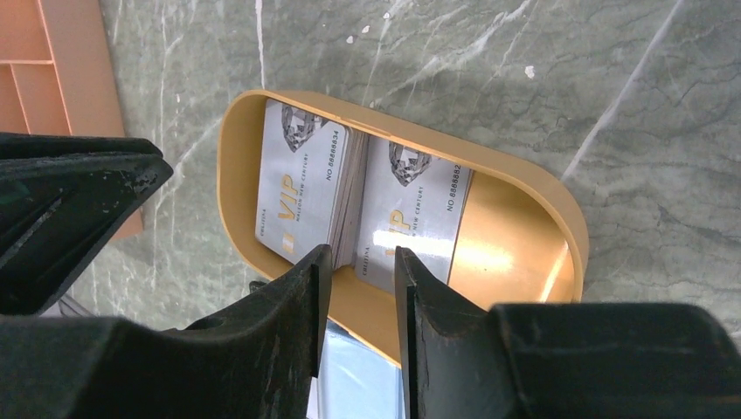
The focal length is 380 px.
Lining my fingers up with the card holder at pixel (x=521, y=255) takes a sideways move of 7.0 cm to the right.
The lateral shift required before the jaws line up with the silvery VIP credit card at pixel (x=304, y=140) is 3.1 cm to the left.
To center on the printed silvery card at pixel (x=415, y=182), the arm must translate right.
